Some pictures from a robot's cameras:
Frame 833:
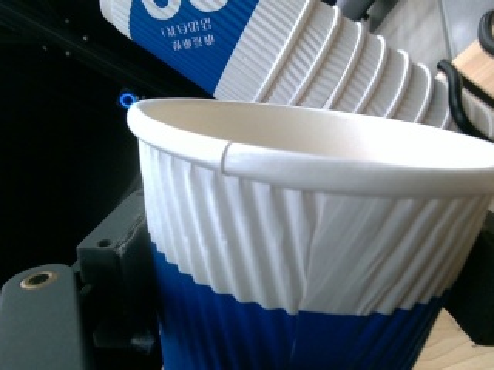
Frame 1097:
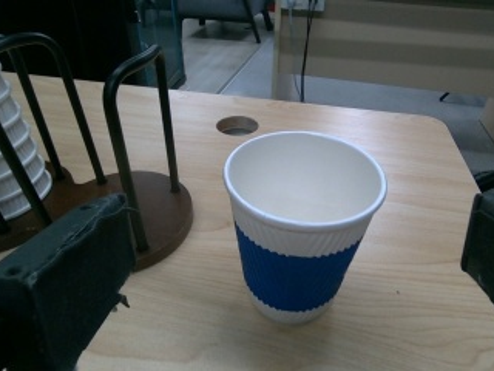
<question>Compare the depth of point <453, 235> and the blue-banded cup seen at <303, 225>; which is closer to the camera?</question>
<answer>The blue-banded cup seen at <303, 225>.</answer>
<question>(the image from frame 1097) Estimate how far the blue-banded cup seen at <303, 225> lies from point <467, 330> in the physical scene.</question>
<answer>Approximately 14.1 centimetres.</answer>
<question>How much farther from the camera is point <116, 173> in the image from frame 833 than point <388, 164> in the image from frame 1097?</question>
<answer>106.0 centimetres.</answer>
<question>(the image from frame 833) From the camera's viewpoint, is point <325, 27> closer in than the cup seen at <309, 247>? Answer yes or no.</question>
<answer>No.</answer>
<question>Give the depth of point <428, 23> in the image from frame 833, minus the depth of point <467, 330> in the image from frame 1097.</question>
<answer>189.1 centimetres.</answer>
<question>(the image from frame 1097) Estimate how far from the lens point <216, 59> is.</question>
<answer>Approximately 271.5 centimetres.</answer>
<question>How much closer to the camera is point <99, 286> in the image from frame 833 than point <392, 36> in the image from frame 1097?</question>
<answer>123.5 centimetres.</answer>
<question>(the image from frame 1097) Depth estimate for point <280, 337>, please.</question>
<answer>Approximately 19.0 centimetres.</answer>
